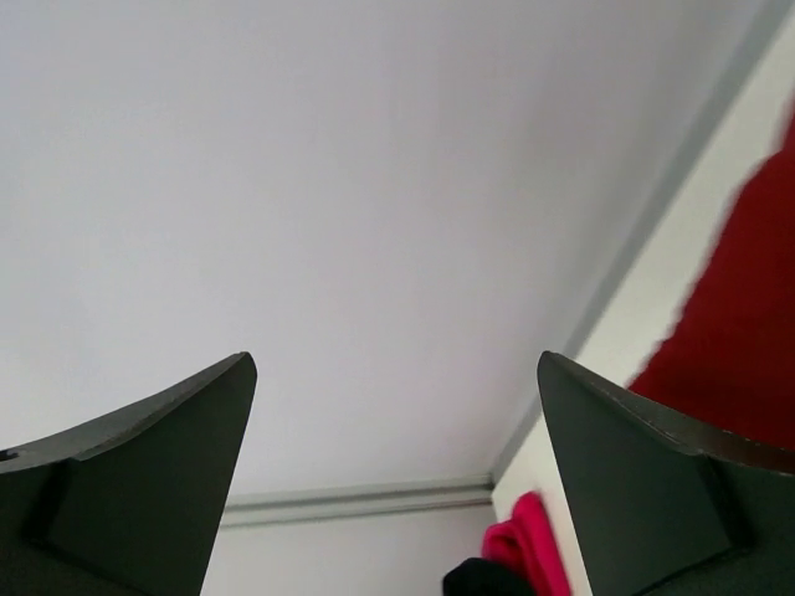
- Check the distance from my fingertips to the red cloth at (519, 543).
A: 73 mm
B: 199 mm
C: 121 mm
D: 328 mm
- D: 328 mm
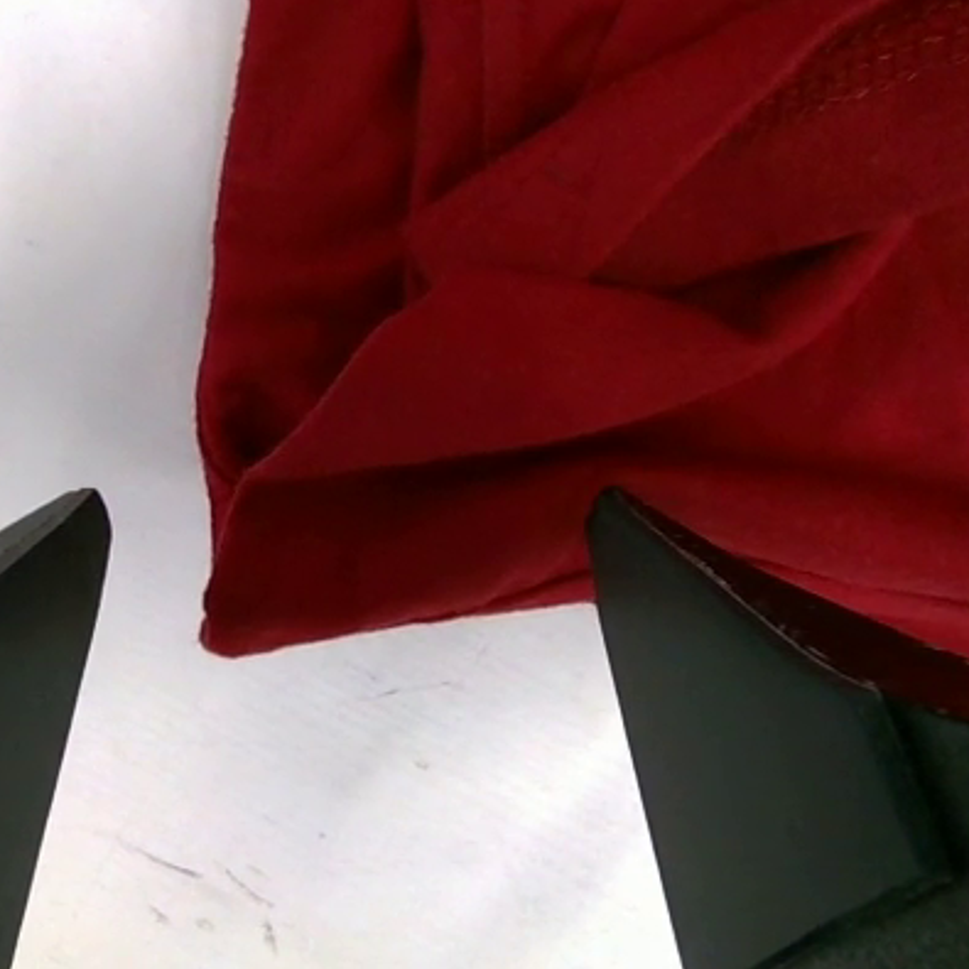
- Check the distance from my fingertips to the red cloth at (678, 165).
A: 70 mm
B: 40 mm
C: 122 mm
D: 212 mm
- A: 70 mm
